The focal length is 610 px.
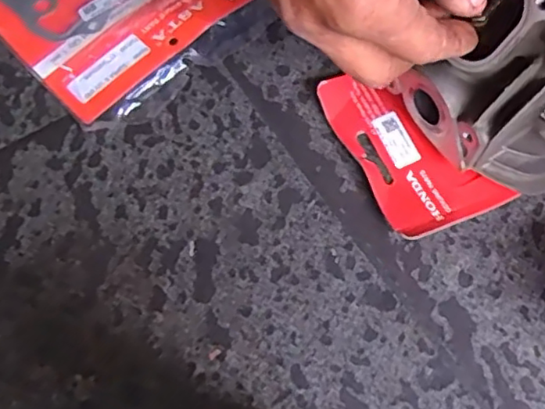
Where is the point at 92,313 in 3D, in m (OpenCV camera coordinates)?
(-0.084, 0.050, 0.323)

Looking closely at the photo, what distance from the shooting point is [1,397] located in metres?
0.31

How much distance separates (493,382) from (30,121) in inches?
11.22

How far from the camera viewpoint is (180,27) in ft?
1.23

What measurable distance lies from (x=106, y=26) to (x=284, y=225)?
16.9 cm

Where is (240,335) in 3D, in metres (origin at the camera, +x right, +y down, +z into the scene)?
(-0.013, 0.060, 0.311)

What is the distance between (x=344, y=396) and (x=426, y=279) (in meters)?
0.07

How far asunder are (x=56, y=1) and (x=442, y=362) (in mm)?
314

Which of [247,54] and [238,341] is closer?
[238,341]

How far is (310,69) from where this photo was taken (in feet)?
1.20

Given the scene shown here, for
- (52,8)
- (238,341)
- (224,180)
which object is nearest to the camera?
(238,341)

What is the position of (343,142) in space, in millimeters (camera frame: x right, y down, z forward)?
(41, -36, 344)

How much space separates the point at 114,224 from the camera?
13.31 inches

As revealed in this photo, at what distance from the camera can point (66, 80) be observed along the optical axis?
37.1 centimetres

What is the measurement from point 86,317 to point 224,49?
6.55 inches

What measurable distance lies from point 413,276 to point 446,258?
0.02 metres

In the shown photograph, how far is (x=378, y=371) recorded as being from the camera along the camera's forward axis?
0.983 feet

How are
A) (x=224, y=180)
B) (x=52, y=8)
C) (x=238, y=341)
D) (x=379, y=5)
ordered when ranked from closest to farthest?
1. (x=379, y=5)
2. (x=238, y=341)
3. (x=224, y=180)
4. (x=52, y=8)

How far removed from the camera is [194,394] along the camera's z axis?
30.4 centimetres

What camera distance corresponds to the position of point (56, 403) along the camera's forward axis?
309 millimetres

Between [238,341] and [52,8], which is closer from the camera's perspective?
[238,341]

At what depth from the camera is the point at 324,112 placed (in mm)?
348
